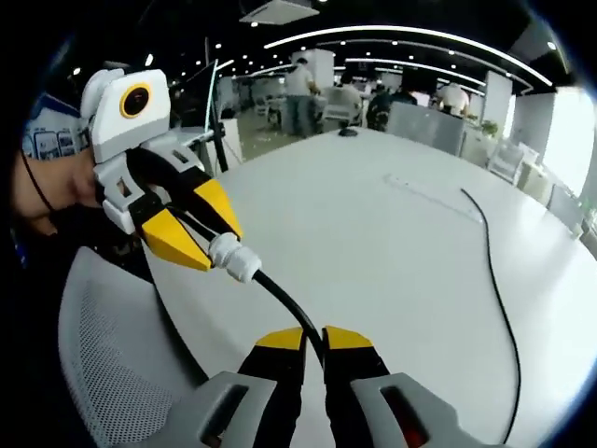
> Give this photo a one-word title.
Teamwork
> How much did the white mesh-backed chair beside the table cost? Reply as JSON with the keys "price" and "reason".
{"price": null, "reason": "The photo doesn't show what the chair cost."}
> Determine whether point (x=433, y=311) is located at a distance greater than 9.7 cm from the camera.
Yes
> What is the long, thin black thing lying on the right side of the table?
A black cable
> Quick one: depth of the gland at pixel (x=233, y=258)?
10.3 cm
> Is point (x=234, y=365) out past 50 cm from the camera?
No
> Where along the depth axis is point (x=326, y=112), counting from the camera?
261.5 cm
